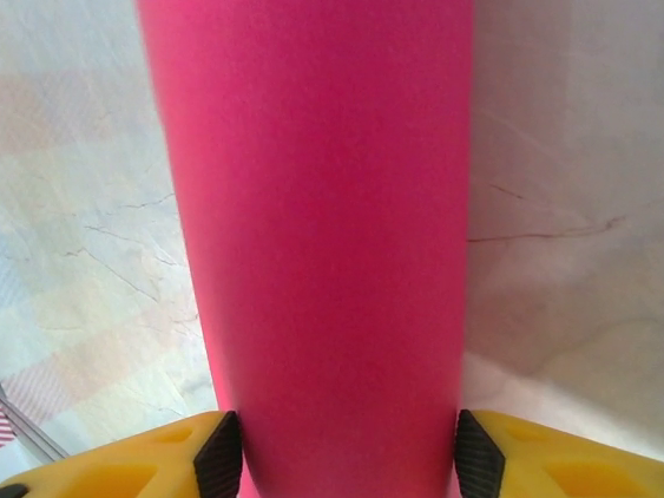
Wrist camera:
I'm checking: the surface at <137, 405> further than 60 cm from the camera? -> no
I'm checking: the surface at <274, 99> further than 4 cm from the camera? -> yes
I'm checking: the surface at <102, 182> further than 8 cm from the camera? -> yes
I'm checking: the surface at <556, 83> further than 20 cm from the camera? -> no
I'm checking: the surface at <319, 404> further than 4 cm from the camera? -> yes
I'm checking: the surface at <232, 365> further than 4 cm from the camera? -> yes
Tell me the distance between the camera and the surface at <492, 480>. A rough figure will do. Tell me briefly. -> Approximately 7 cm.
